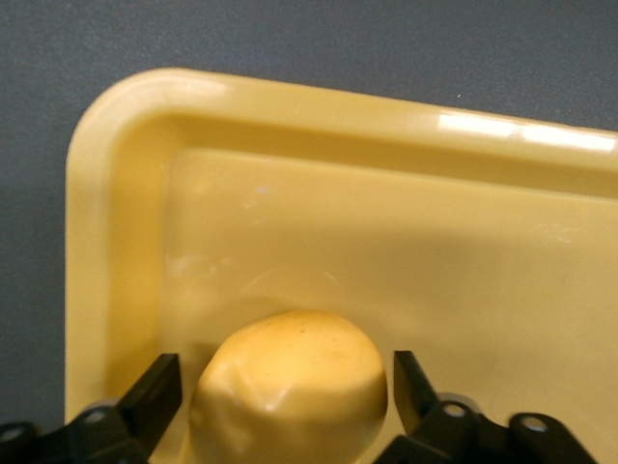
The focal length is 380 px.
Please report the left/right offset of the potato located at column 290, row 386 from the gripper. In cm, please. Answer in JSON. Count right as positive.
Answer:
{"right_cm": 0.3}
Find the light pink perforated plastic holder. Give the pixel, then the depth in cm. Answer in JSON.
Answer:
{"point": null, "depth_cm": null}
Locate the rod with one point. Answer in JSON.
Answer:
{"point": null}
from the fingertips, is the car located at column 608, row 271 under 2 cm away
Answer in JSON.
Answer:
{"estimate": null}
